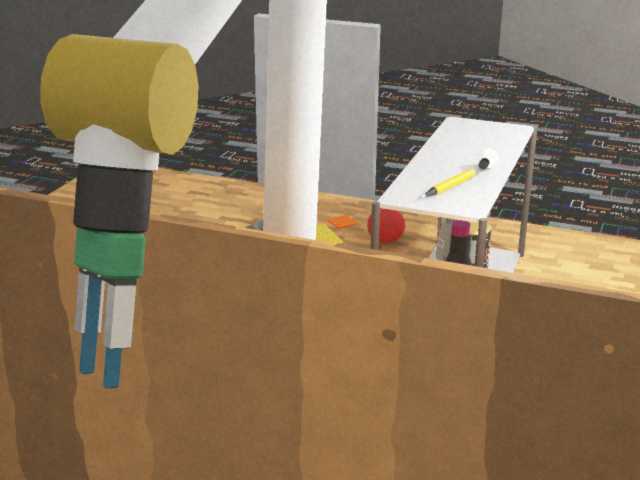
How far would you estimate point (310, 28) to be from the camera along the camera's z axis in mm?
1326

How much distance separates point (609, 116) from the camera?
16.329 feet

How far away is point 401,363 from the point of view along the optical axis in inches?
46.57

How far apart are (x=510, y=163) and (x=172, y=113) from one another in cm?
90.4

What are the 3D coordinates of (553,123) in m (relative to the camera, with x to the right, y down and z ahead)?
(1.183, -0.590, 4.869)

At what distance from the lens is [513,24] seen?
590.7 cm

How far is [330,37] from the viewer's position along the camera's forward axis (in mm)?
3696

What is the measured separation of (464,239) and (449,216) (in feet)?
0.269

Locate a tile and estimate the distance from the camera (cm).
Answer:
[342, 221], 213.4 cm

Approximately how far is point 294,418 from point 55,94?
575 millimetres

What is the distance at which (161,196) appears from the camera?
2.267 m

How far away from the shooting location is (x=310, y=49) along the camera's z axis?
133.5cm

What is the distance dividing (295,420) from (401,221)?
0.808m

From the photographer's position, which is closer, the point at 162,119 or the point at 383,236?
the point at 162,119

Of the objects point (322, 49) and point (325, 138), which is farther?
point (325, 138)

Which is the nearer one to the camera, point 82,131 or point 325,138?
point 82,131

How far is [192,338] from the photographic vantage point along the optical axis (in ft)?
4.223

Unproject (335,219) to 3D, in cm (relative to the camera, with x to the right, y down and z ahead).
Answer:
(3.5, -4.6, 214.3)
